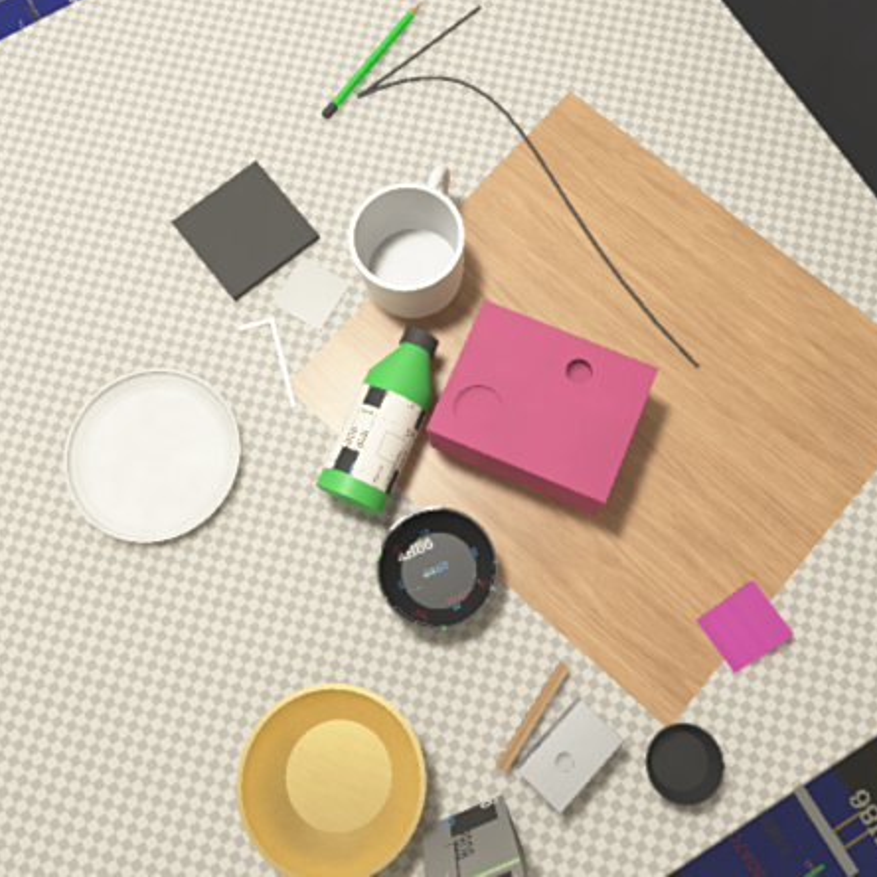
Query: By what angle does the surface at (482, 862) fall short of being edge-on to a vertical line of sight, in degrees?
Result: 13
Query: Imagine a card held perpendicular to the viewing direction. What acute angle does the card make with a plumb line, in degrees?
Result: 77
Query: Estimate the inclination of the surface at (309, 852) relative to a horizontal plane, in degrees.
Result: 52
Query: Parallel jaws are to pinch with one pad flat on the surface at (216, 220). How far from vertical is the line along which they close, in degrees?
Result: 0
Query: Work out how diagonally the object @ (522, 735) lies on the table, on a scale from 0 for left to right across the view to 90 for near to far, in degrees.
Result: 56
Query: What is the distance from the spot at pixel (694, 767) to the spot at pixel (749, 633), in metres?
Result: 0.11
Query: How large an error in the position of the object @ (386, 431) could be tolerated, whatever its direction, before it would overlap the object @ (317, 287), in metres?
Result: 0.07
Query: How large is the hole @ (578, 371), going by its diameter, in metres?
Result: 0.02
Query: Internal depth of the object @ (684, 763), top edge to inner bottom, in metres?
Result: 0.02
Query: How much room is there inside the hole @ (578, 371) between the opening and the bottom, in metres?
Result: 0.01
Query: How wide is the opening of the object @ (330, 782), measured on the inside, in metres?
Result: 0.13
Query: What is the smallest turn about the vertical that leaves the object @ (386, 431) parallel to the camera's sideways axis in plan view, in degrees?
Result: 67
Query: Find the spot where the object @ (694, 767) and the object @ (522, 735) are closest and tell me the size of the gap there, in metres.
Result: 0.08
